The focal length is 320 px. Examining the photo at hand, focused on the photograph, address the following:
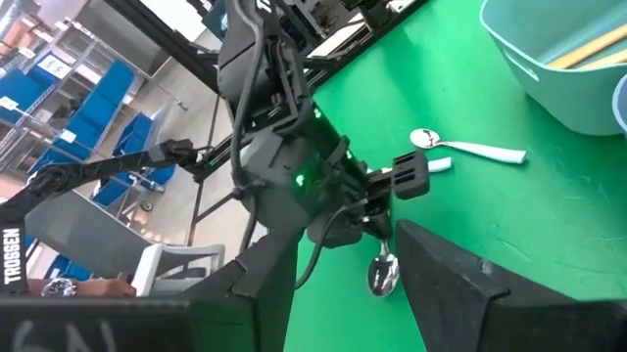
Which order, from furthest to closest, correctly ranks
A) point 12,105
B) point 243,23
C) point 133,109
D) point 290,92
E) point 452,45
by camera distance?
1. point 133,109
2. point 12,105
3. point 452,45
4. point 243,23
5. point 290,92

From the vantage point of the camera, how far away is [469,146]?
0.395 m

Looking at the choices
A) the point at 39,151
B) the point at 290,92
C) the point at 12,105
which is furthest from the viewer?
the point at 39,151

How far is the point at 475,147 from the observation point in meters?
0.389

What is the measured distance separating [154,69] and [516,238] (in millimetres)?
5326

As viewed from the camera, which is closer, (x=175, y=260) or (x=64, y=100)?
(x=175, y=260)

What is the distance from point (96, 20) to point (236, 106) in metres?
4.890

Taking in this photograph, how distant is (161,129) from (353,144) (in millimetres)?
4517

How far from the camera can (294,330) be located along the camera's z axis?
42.9 cm

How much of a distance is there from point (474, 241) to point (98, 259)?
1447 millimetres

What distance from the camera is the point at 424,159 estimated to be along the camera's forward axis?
328 millimetres

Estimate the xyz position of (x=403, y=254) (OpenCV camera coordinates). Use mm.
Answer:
(27, 24, 99)

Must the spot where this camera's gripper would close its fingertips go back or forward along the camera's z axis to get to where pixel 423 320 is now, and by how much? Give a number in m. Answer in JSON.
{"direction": "back", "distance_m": 0.024}

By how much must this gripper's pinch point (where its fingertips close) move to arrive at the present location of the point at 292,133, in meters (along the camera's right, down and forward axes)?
(-0.031, -0.058, 0.165)

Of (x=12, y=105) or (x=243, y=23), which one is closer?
(x=243, y=23)

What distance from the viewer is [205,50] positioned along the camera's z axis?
66.2 cm

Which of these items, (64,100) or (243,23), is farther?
(64,100)

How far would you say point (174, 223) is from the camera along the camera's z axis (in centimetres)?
303.8

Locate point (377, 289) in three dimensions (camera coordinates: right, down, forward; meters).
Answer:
(0.070, 0.127, 0.363)

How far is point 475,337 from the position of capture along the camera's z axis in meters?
0.062

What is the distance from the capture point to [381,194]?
342mm

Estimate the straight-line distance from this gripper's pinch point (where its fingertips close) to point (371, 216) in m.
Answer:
0.252

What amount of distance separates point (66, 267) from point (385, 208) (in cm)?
355.9

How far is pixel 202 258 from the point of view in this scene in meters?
1.433

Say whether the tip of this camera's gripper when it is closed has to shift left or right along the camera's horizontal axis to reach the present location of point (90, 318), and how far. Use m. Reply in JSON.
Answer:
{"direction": "left", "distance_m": 0.036}

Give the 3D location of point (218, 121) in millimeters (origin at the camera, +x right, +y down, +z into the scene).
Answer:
(-1092, -647, 3554)

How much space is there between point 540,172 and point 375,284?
0.704ft
